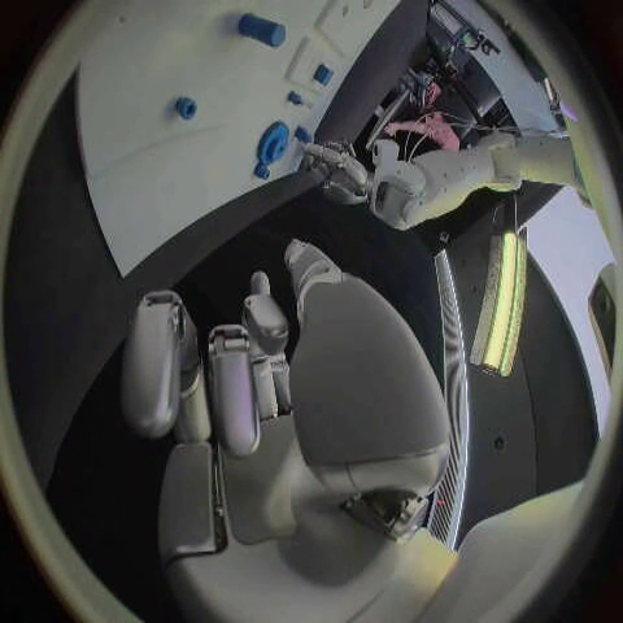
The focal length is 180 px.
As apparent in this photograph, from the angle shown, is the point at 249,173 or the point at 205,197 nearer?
the point at 205,197

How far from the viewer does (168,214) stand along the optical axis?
0.153 meters

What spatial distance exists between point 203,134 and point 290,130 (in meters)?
0.174

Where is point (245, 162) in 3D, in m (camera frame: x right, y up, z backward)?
(-0.089, 0.175, -0.215)

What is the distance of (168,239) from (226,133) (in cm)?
12.9

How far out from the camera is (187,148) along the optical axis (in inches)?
4.64

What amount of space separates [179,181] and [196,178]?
0.025 metres

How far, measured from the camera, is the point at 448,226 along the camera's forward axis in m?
2.006

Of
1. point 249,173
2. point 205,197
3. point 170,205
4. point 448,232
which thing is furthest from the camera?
point 448,232

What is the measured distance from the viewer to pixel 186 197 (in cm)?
16.3

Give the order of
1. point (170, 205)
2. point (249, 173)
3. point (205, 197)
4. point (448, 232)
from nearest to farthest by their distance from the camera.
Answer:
point (170, 205) → point (205, 197) → point (249, 173) → point (448, 232)

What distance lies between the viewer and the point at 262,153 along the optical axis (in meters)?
0.216

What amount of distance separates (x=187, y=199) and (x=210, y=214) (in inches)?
2.80

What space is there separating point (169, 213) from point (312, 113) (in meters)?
0.276

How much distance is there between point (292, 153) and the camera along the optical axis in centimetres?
30.7

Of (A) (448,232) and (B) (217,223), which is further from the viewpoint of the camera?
(A) (448,232)

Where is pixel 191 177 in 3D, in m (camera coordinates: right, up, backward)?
(-0.128, 0.119, -0.149)

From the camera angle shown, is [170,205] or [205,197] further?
[205,197]

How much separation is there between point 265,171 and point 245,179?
0.033 metres

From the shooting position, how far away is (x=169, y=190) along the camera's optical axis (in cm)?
13.2

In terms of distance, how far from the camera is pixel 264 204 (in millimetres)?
386

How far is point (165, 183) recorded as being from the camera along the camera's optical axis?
0.402 ft

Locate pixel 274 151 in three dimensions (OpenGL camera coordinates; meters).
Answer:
(-0.048, 0.192, -0.220)
